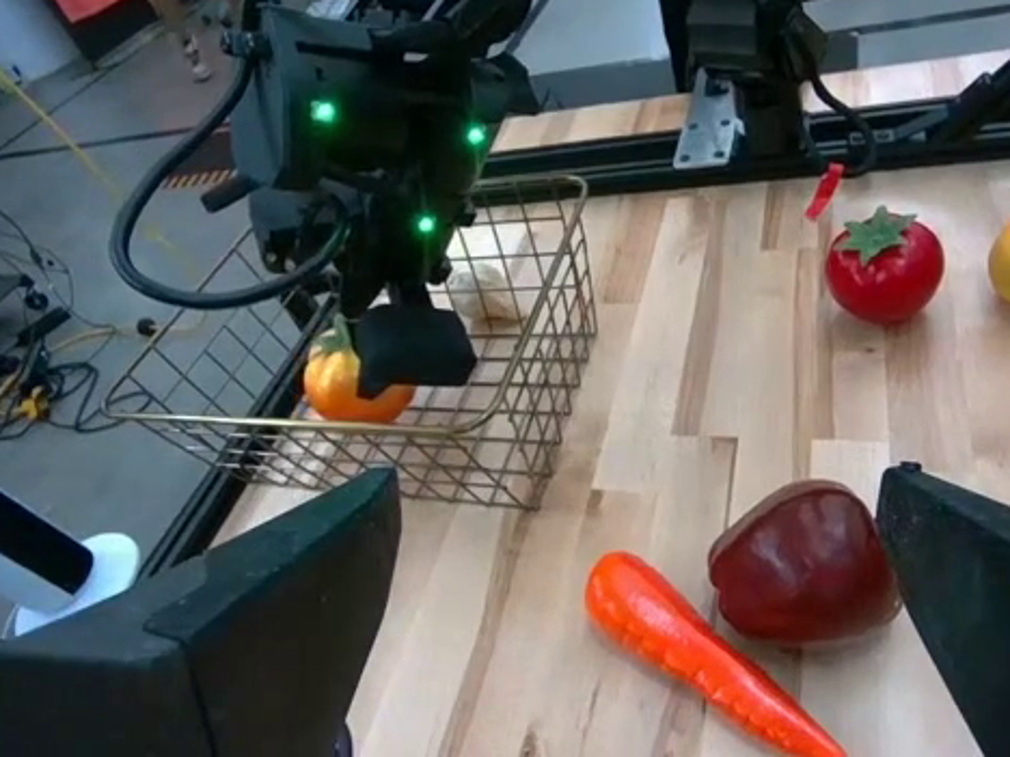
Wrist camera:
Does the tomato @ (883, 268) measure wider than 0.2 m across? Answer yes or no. no
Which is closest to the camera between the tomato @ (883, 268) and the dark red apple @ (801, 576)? the dark red apple
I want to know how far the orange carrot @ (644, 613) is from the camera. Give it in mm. about 340 mm
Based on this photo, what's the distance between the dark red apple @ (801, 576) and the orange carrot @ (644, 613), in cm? about 8.0 cm
